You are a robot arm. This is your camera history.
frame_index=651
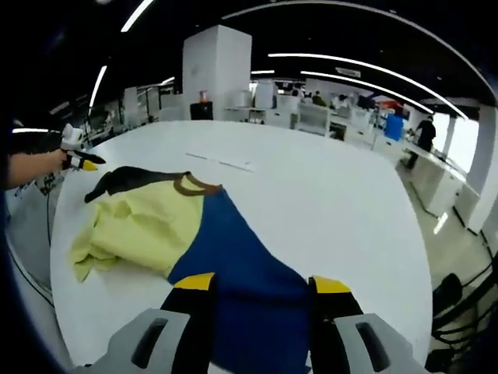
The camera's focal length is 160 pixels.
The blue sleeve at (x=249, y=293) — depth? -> 6.2 inches
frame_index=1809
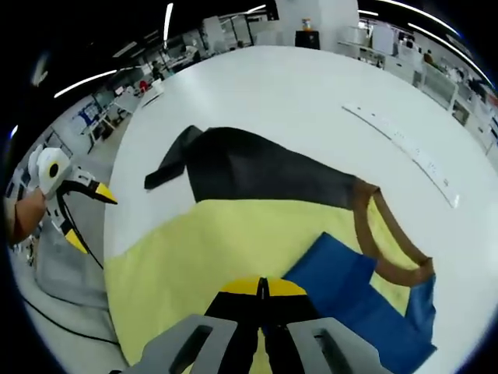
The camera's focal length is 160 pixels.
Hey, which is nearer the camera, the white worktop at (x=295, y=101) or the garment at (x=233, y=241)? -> The garment
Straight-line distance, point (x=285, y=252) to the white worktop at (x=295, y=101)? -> 12.0 inches
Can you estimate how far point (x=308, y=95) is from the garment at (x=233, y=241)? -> 13.6 inches
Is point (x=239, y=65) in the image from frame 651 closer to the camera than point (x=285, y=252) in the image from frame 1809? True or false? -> False
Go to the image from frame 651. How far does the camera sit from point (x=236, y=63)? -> 92.9 inches
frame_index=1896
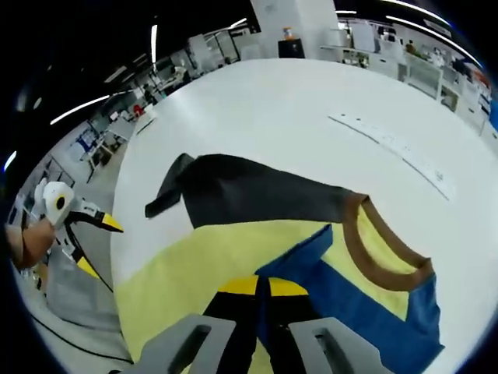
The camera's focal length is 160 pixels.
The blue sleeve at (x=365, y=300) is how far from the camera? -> 4.5 inches
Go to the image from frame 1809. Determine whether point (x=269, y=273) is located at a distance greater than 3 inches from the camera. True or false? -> True
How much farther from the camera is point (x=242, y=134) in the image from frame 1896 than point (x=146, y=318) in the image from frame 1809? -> 7.6 inches
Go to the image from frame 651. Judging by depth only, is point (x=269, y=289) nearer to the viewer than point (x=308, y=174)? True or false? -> True
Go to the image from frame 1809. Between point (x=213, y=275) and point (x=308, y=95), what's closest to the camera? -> Point (x=213, y=275)
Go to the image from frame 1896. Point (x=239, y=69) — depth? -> 35.8 inches
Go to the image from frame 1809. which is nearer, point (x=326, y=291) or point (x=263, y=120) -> Point (x=326, y=291)
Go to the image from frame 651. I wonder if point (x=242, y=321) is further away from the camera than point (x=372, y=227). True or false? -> False
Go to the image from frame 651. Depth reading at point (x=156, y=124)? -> 53.9 inches
